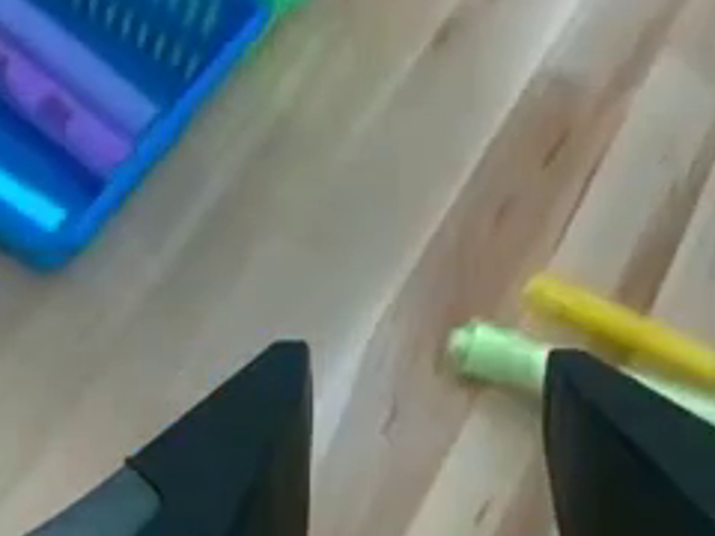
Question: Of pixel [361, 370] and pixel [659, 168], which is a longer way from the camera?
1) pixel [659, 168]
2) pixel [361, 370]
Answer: 1) pixel [659, 168]

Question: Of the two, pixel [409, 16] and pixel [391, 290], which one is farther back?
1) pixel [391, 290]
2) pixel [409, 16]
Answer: 2) pixel [409, 16]

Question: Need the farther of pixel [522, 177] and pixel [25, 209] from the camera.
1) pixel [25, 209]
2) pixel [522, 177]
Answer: 2) pixel [522, 177]

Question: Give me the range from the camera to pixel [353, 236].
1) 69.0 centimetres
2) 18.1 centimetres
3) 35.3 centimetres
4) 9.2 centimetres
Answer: 3) 35.3 centimetres

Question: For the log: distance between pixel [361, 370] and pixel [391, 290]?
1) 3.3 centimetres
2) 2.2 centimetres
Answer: 1) 3.3 centimetres

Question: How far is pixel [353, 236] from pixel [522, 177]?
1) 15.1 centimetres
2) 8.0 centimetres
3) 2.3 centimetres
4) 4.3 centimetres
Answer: 2) 8.0 centimetres

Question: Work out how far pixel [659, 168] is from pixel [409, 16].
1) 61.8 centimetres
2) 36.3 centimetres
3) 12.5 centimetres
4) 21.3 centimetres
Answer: 3) 12.5 centimetres

